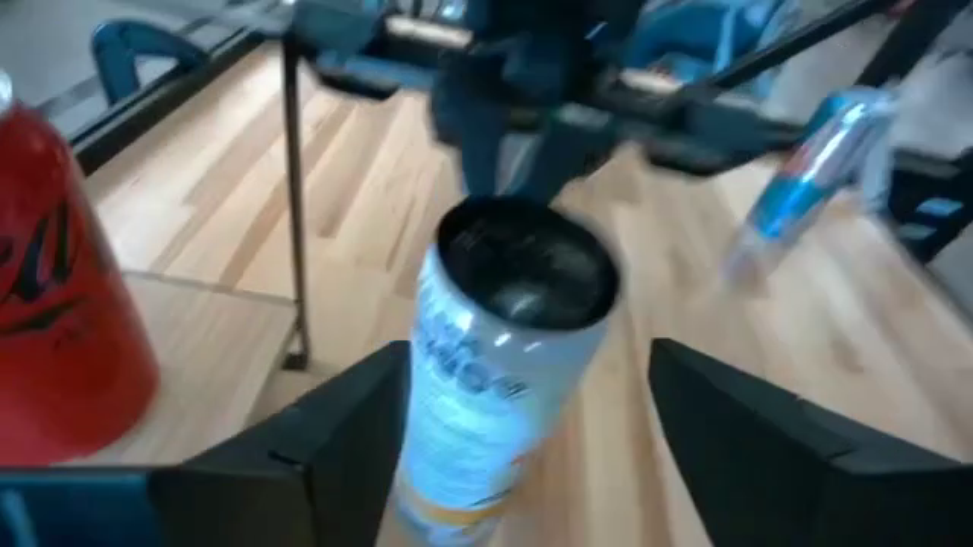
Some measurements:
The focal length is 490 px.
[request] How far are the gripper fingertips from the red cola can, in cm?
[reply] Around 14.6 centimetres
